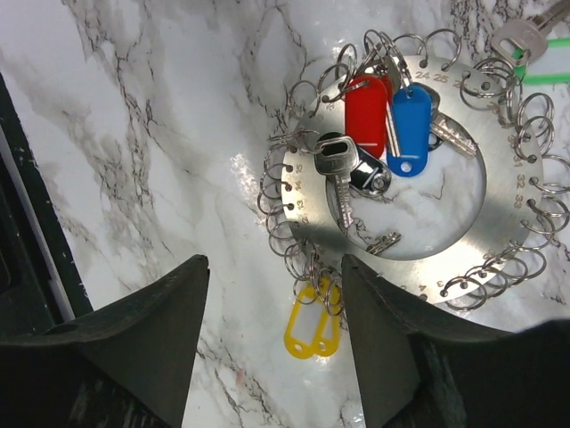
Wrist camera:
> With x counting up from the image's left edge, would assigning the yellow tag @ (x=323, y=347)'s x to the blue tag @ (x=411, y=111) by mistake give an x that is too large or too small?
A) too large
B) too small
B
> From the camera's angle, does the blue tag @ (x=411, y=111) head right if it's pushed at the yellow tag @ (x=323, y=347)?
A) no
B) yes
A
